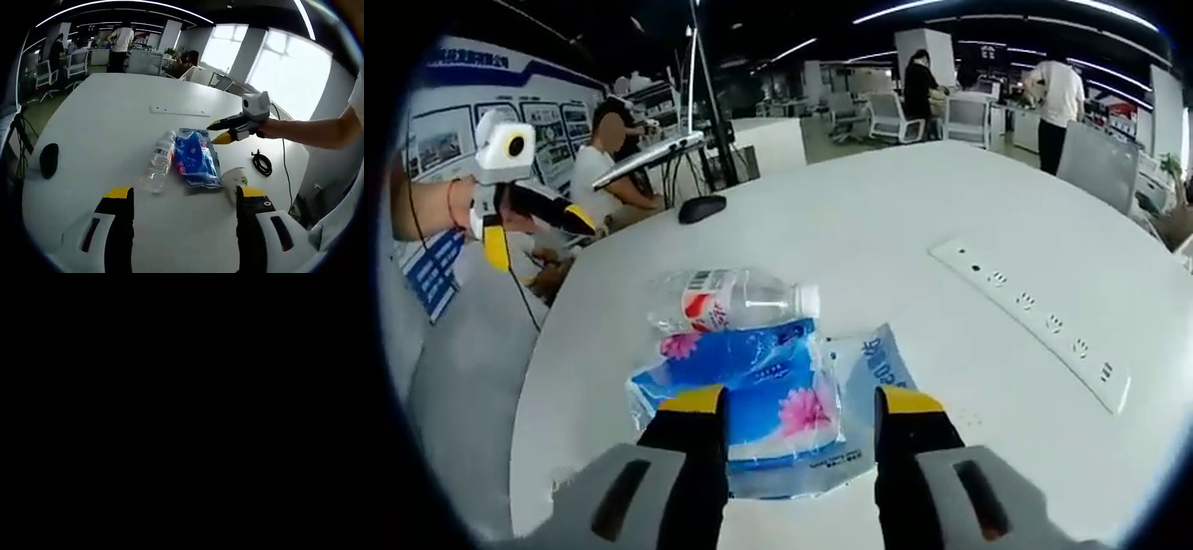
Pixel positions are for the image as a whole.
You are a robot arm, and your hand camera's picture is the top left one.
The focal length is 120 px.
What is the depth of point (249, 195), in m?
0.08
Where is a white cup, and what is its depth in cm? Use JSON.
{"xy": [234, 181], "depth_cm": 25.5}
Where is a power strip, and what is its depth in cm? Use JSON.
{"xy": [178, 111], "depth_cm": 53.3}
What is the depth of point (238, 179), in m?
0.25
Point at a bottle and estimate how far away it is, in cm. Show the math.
Pixel: (158, 162)
Edges: (152, 157), (171, 165)
Span in the image = √((171 − 152)² + (165 − 157)²) = 21 px
Real span ≈ 4.3 cm
Depth = focal length × real span / span in the image = 120 × 4.3 / 21 = 24.6 cm
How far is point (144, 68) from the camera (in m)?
1.37
